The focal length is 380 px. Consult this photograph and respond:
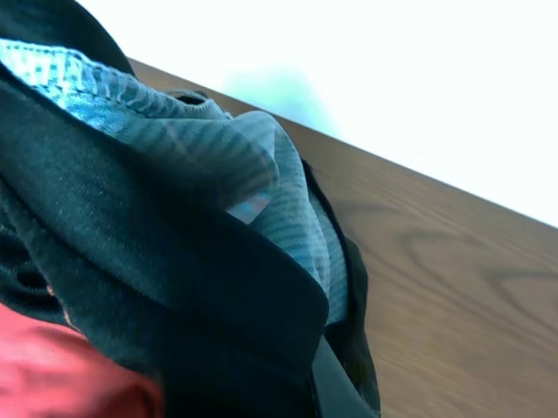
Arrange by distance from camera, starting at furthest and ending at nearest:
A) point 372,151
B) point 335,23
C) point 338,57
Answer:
point 372,151 → point 338,57 → point 335,23

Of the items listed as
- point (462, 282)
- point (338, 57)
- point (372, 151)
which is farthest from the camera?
point (372, 151)

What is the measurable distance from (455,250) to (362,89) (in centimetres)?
21.6

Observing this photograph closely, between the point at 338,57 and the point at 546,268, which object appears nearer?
the point at 338,57

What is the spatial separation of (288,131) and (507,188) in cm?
27.3

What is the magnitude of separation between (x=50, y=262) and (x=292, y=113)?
433 millimetres

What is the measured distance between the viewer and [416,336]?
0.39m

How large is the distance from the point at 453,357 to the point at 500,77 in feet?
0.91

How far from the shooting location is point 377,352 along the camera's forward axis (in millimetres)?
378

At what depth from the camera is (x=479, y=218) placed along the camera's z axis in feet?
1.53

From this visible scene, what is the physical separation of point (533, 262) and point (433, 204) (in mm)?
138

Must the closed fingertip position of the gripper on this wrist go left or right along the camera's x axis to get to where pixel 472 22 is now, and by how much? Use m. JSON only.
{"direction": "right", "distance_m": 0.159}

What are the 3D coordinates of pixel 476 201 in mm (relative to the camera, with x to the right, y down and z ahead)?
(251, -10, 477)

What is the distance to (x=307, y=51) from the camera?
0.39 meters

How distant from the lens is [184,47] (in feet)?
1.49

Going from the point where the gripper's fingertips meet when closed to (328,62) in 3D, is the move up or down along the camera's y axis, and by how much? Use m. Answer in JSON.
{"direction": "up", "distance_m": 0.187}

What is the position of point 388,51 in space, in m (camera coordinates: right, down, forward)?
(0.104, -0.149, 0.356)

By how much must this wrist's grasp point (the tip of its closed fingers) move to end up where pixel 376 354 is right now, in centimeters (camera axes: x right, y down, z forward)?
(9.8, 11.2, 28.2)

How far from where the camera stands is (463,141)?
0.41 m

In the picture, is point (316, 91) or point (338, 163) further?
point (338, 163)

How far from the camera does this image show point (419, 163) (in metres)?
0.47

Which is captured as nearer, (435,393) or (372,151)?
(435,393)

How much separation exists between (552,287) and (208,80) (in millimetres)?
491

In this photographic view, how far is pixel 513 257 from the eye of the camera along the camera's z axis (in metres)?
0.45

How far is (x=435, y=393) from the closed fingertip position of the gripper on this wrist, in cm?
34.9

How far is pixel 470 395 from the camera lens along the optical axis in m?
0.38

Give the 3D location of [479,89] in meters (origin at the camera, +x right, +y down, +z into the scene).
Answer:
(0.189, -0.112, 0.353)
